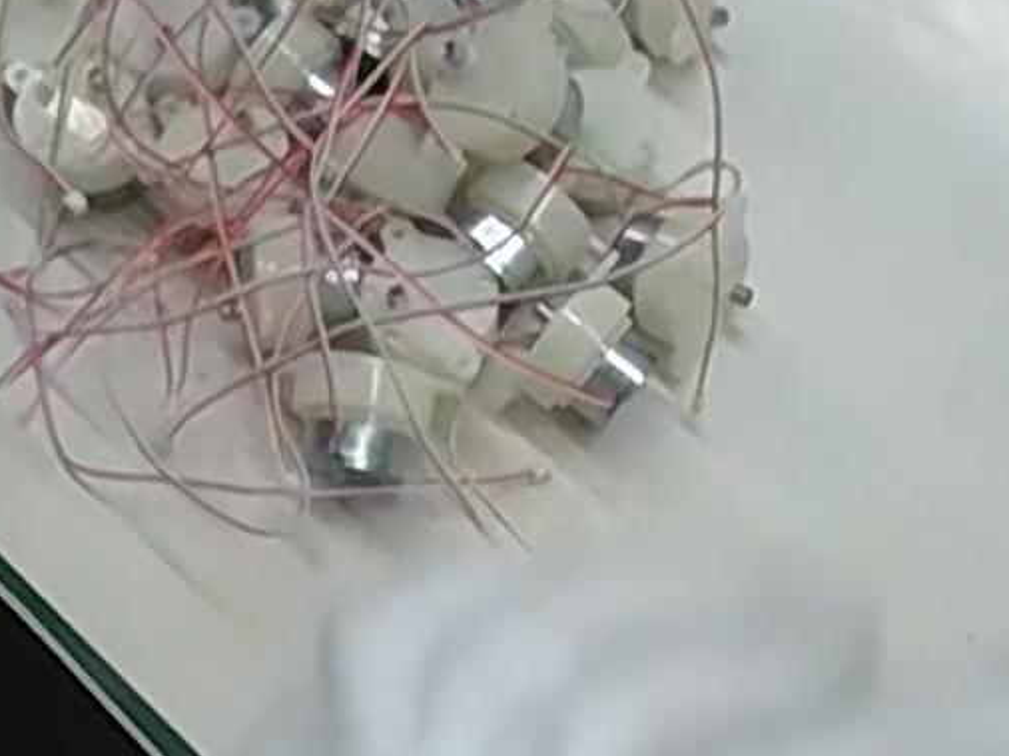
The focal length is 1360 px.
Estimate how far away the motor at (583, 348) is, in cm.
31.9
